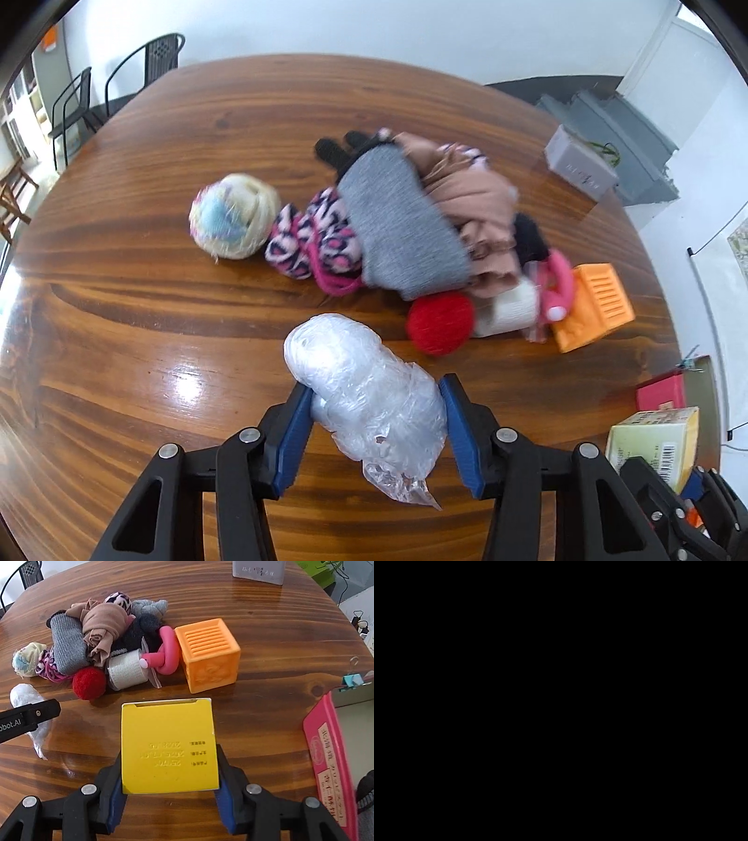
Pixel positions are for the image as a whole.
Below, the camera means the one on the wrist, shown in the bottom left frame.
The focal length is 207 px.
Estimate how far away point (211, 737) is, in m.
0.09
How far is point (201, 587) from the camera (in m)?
0.35
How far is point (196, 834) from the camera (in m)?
0.15
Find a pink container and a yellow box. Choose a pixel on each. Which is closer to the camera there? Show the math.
Pink container: pixel (331, 760), depth ~ 12.5 cm
Yellow box: pixel (170, 747), depth ~ 8.9 cm
Comparison: 8.9 < 12.5
Answer: yellow box
